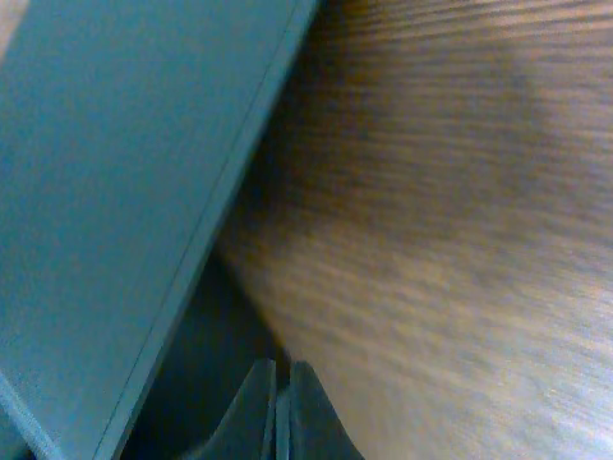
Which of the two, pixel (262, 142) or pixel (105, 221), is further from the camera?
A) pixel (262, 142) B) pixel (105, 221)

A

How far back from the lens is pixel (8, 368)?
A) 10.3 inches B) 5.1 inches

B

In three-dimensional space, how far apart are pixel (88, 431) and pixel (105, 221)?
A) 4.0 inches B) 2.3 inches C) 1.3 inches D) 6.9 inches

B

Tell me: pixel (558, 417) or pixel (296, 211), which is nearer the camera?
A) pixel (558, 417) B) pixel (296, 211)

A

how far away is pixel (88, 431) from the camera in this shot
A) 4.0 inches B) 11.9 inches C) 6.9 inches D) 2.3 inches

A

